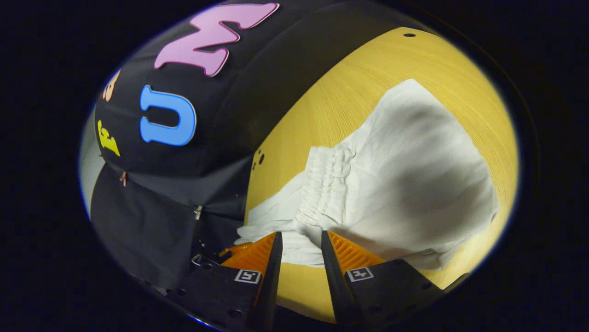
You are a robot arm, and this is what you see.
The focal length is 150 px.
If you measured from the camera, would point (x=334, y=68) or the bench seen at (x=368, y=87) be closer?
Answer:
the bench seen at (x=368, y=87)
Determine whether point (x=400, y=79) is positioned at a distance of less than 72 millimetres from the camera. (yes/no)
Answer:
no
Which has the larger distance to the camera, point (x=286, y=95) or point (x=184, y=210)?
Answer:
point (x=184, y=210)
Would point (x=268, y=139) be more than 1000 millimetres from the camera in this shot? (yes/no)
Answer:
no
